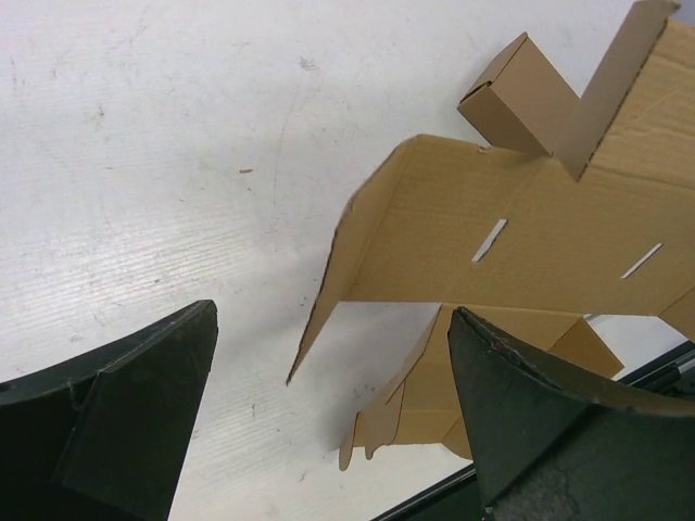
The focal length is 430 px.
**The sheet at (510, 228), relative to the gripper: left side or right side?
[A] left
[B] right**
B

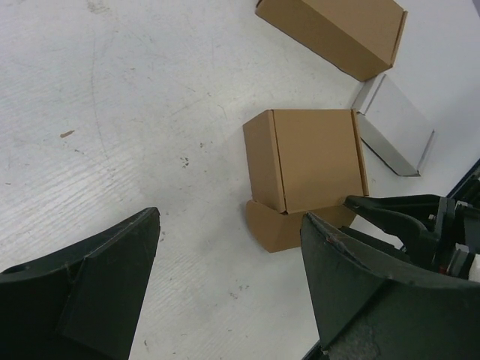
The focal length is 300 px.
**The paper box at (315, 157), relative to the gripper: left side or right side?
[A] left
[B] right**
B

